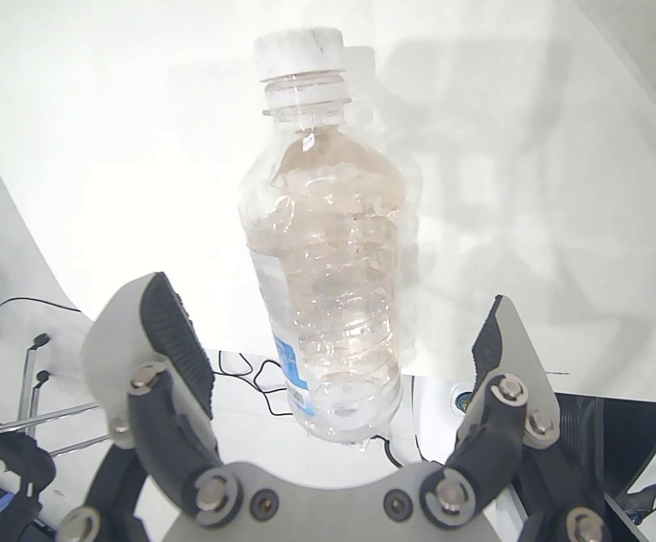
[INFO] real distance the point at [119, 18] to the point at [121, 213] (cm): 10
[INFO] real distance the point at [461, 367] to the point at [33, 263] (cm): 164
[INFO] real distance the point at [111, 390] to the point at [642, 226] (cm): 21
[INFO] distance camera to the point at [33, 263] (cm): 123
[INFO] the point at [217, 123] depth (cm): 15
